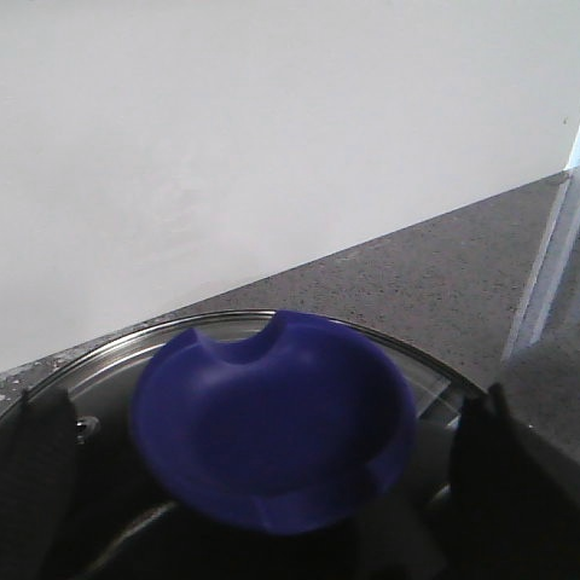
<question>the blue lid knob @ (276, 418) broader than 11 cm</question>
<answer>No.</answer>
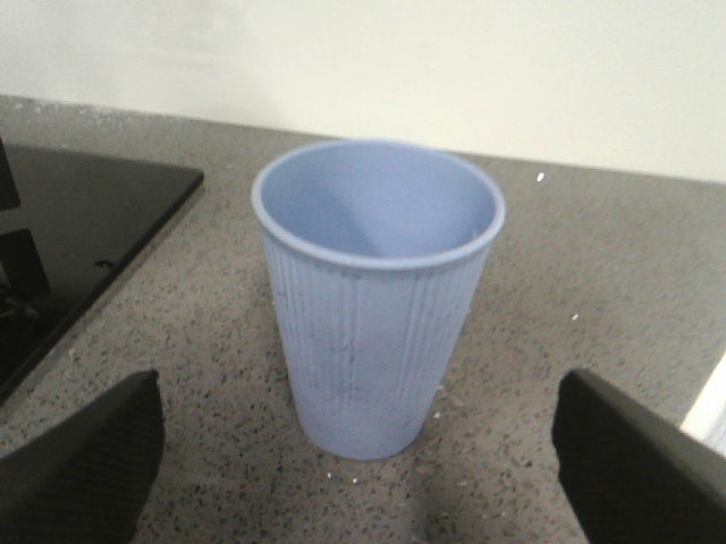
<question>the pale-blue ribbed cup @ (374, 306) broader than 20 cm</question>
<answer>No.</answer>
